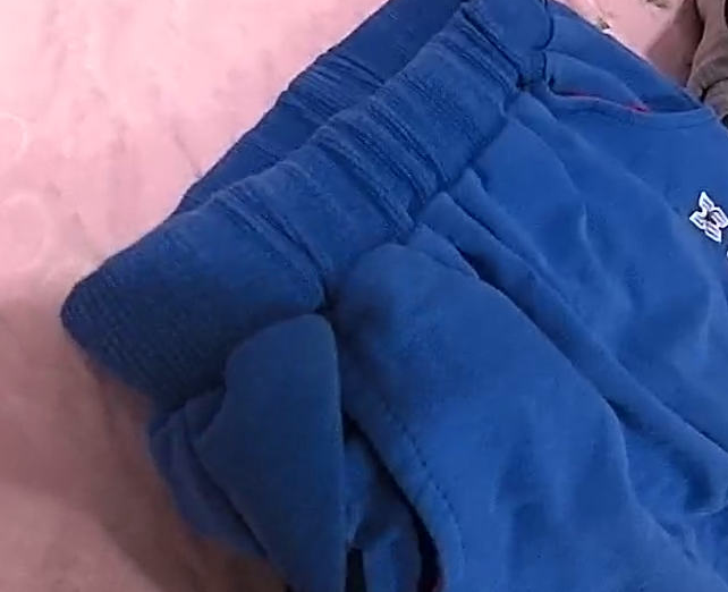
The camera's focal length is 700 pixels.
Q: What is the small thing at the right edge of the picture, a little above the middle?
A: It is a white emblem on the blue fabric.
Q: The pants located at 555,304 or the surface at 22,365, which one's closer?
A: the surface at 22,365
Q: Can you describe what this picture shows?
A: A blue garment with a wide ribbed elastic waistband and a small white emblem lies rumpled on a soft pink surface, with a bit of greyish-brown material at the top right.
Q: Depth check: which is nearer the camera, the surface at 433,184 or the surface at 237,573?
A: the surface at 237,573
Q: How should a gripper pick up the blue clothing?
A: Pinch the thick gathered waistband and lift gently.
